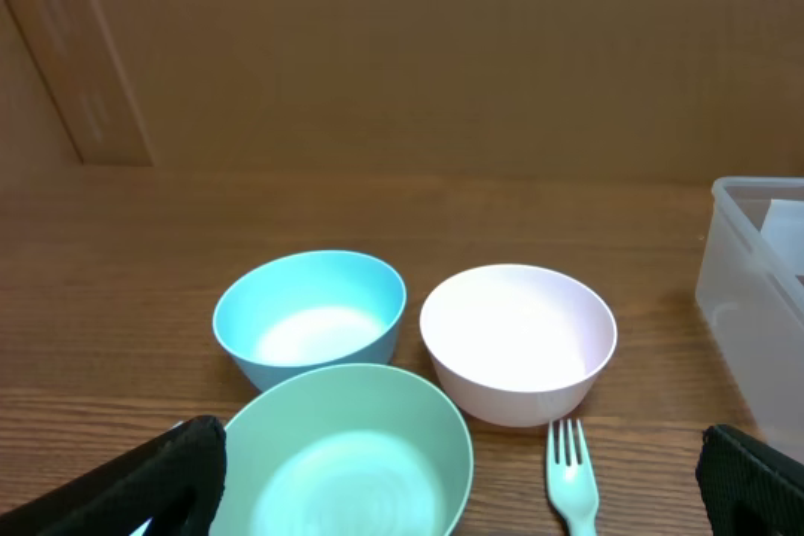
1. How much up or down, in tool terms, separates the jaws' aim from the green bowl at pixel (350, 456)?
down 5.3 inches
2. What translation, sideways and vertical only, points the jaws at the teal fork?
right 2.2 inches, down 5.3 inches
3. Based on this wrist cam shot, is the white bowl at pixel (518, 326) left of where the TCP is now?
no
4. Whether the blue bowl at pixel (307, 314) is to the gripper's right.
no
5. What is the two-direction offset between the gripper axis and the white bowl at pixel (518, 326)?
right 1.5 inches, down 4.6 inches
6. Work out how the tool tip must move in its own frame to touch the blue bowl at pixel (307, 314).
left 4.6 inches, down 4.6 inches, forward 9.3 inches
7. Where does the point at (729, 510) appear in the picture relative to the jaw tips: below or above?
below
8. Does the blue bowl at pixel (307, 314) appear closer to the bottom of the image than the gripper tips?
no
